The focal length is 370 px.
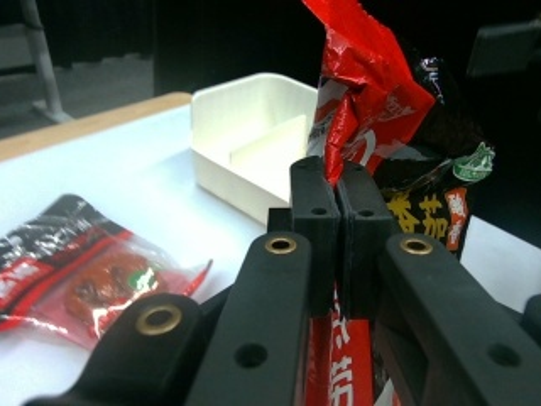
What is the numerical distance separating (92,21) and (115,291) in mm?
2372

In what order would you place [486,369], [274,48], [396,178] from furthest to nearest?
[274,48] → [396,178] → [486,369]

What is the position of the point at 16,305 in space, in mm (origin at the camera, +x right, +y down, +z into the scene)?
(-163, 66, 250)

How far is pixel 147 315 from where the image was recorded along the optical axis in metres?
0.061

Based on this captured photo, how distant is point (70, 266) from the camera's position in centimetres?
27.6

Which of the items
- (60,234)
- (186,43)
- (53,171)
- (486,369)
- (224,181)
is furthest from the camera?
(186,43)

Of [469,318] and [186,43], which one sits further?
[186,43]

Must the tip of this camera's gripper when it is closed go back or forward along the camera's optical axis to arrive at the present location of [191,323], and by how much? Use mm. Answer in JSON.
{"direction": "back", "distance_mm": 49}

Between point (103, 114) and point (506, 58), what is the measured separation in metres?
0.491

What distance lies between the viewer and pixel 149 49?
251.8 centimetres

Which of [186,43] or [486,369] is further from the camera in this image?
[186,43]

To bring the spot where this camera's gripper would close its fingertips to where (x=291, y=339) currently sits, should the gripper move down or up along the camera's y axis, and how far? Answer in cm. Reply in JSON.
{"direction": "down", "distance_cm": 2.4}

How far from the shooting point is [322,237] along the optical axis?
8.4 centimetres

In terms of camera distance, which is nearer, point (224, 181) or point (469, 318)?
point (469, 318)

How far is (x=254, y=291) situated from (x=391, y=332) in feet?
0.116

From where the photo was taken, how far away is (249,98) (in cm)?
42.1

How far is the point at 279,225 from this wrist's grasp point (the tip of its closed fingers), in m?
0.018

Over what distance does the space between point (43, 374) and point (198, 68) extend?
140.3 cm

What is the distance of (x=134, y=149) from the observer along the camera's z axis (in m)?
0.438

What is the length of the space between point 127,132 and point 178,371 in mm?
458

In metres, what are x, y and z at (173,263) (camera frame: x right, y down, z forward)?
(-0.078, 0.049, 0.305)

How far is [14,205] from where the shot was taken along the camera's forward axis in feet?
1.120

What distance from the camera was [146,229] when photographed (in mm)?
338

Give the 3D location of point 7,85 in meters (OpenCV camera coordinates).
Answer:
(-1.297, -0.583, 1.930)

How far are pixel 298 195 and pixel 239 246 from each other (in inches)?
9.70

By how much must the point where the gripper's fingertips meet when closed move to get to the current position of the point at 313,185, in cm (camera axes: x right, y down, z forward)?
(-0.3, 0.0, -0.9)

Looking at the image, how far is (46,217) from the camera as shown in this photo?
0.310 metres
